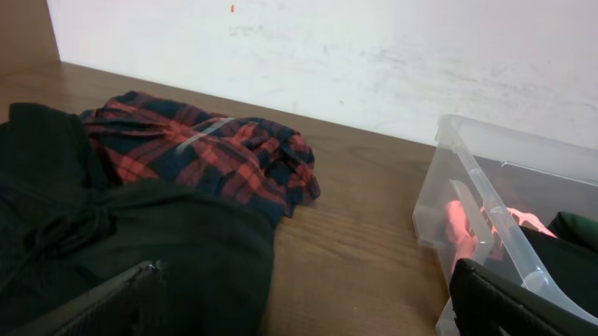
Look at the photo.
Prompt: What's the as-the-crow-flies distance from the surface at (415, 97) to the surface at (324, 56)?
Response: ~0.185 metres

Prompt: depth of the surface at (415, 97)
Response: ~0.564 metres

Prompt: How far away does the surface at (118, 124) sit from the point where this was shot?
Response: ~0.367 metres

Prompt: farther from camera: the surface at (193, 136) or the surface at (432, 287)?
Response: the surface at (193, 136)

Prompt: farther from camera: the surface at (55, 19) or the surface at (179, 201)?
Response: the surface at (55, 19)

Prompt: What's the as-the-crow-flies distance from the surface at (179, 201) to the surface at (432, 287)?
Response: ~0.263 metres

